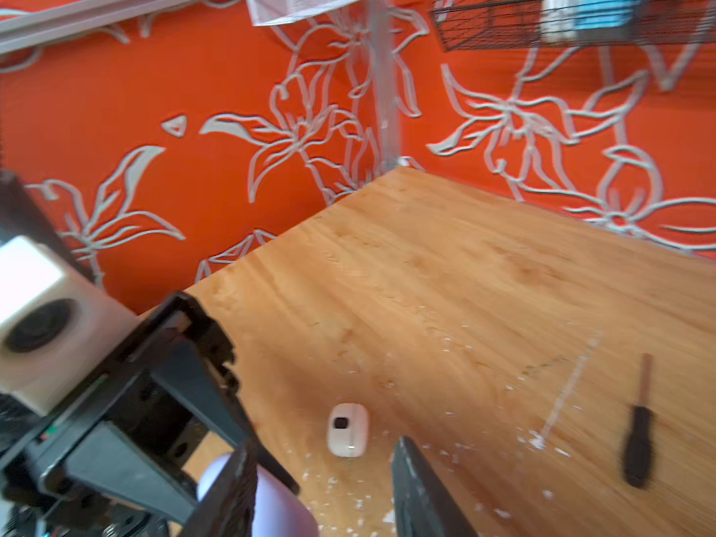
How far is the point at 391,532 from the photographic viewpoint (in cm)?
30.8

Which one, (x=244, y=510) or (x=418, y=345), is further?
(x=418, y=345)

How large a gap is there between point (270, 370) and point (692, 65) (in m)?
0.64

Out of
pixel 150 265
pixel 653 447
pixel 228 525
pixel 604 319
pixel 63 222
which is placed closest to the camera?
pixel 228 525

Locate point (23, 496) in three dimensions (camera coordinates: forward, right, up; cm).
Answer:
(11.8, -13.3, -8.5)

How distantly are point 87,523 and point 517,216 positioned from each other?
0.67 meters

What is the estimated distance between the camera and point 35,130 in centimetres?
44.4

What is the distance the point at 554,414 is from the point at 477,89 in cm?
54.9

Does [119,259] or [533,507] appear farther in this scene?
[119,259]

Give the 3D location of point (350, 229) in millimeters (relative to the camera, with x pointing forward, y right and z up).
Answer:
(694, -19, 77)

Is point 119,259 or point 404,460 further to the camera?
point 119,259

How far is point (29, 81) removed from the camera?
42.1cm

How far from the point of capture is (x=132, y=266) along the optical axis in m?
0.60

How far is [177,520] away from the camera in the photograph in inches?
4.51

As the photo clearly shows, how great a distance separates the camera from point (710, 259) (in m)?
0.51

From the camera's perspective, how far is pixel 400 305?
1.686 feet

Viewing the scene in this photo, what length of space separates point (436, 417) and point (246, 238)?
21.44 inches

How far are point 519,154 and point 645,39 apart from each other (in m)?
0.30

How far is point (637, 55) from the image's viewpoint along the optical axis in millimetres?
471

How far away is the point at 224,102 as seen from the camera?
1.970 ft

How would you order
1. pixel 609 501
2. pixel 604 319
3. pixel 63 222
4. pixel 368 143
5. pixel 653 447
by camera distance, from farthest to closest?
pixel 368 143 → pixel 63 222 → pixel 604 319 → pixel 653 447 → pixel 609 501

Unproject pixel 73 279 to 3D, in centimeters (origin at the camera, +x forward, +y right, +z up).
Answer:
(9.0, -8.5, -0.3)

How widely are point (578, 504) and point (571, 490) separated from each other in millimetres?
10
